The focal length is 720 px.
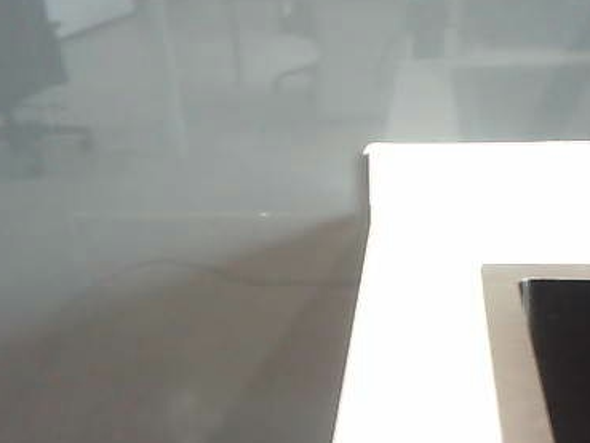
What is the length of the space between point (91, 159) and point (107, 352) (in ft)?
0.675

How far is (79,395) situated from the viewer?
2.540 feet

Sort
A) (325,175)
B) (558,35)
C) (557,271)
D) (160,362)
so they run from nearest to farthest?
(557,271)
(558,35)
(325,175)
(160,362)

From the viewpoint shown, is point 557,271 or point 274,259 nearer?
point 557,271

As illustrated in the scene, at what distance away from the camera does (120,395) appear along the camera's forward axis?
30.19 inches

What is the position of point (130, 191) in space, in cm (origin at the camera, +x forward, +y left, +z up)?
(67.5, 15.1, 2.8)

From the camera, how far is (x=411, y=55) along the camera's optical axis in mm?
598

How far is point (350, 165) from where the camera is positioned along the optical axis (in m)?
0.640

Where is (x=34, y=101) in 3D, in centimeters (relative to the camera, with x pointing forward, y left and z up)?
(65.4, 23.0, 10.6)

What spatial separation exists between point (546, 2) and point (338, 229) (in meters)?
0.260

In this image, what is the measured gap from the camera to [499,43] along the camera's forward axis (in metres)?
0.584

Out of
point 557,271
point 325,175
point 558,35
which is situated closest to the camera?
point 557,271

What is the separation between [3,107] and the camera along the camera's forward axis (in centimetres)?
66.0

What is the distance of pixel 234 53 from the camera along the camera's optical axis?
61.4cm

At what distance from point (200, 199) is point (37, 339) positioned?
23.9 centimetres

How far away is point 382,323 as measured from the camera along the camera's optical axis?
18.41 inches

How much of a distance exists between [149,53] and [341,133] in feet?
0.581

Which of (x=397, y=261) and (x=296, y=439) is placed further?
(x=296, y=439)

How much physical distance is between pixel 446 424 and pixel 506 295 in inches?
5.40

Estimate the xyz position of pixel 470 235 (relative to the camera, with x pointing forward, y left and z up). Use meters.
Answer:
(0.581, -0.143, -0.012)

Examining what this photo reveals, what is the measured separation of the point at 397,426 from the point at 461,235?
0.243 m

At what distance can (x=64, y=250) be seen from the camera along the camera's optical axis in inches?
27.89
